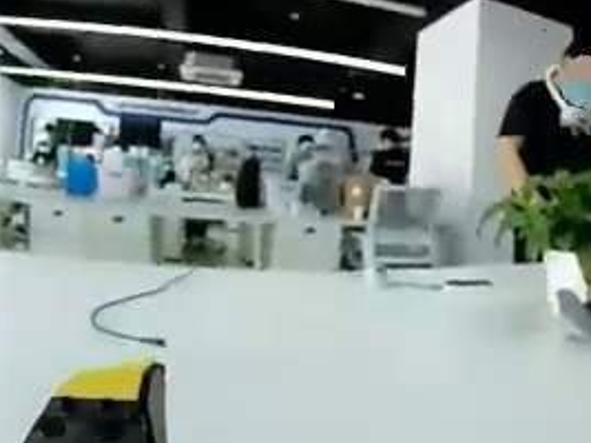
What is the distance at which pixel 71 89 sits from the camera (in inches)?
183.33

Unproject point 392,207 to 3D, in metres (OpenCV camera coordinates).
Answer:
(0.571, -0.082, 2.718)

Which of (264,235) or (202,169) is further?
(202,169)

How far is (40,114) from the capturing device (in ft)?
14.575

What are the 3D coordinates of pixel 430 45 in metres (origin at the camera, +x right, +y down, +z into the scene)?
(1.101, -1.473, 3.609)

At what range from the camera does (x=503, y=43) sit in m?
3.003

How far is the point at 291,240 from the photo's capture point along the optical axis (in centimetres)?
288.3

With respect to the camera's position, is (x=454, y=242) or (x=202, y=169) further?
(x=202, y=169)

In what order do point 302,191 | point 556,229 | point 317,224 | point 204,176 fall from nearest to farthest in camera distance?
1. point 556,229
2. point 317,224
3. point 302,191
4. point 204,176

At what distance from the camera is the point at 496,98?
3.012 m

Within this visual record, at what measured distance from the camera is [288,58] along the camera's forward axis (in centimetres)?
469.7

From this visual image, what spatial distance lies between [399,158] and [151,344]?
13.318 ft

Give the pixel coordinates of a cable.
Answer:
(156, 291)

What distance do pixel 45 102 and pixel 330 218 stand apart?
3526mm

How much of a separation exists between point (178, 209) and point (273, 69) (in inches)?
98.20

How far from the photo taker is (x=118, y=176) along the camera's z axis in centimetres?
303.7

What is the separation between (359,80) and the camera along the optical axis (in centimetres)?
468.9

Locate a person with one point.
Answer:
[550, 134]

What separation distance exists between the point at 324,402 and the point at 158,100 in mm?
4740
